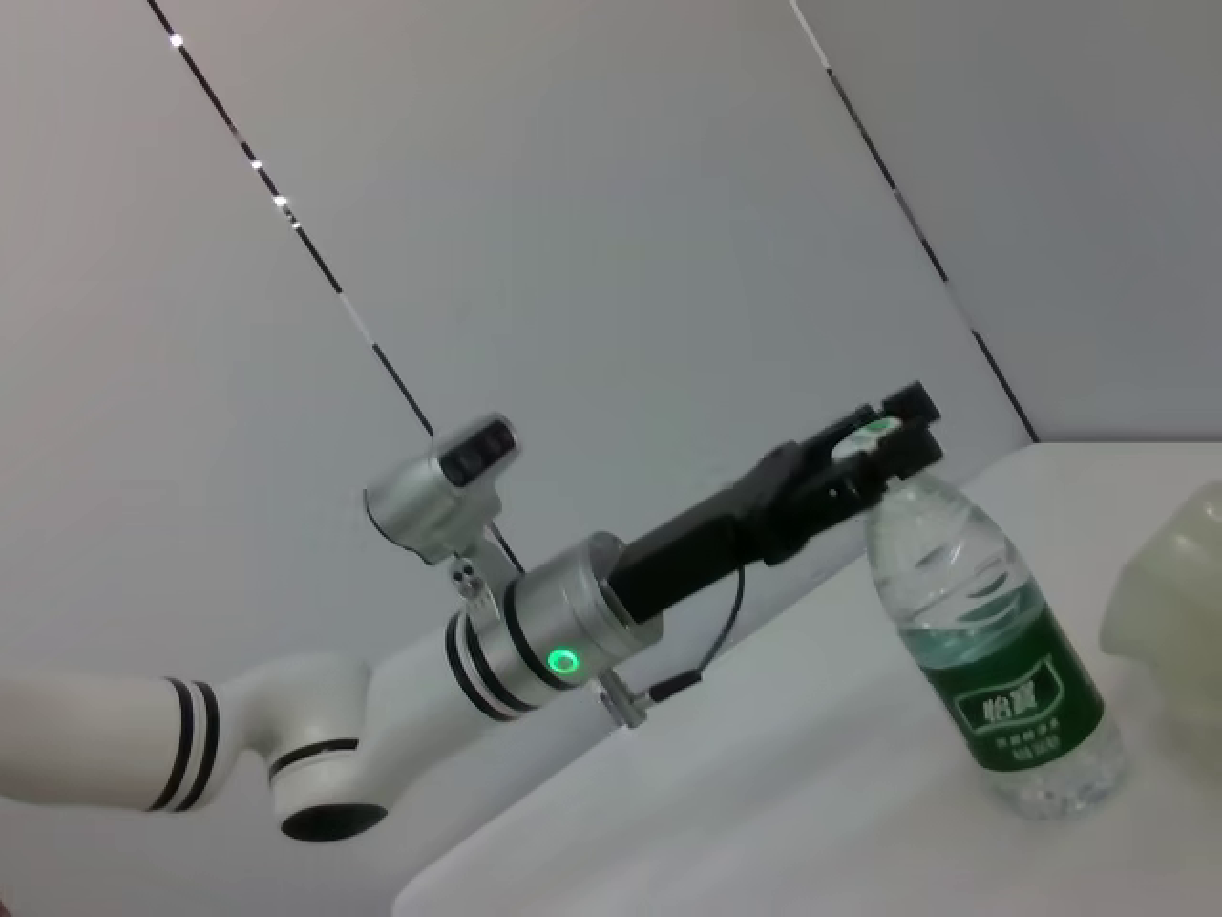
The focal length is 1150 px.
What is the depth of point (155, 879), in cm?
79.5
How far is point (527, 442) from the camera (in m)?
0.848
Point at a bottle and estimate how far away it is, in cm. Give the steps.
Position in the image: (984, 650)
Endpoints: (896, 485), (1084, 809)
Apparent size = sqrt((1084 - 896)**2 + (809 - 485)**2) = 375 px
Real size ~ 15.4 cm
Distance from the camera = focal length * real size / apparent size = 1150 * 15.4 / 375 = 47.2 cm
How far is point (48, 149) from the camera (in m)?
0.762
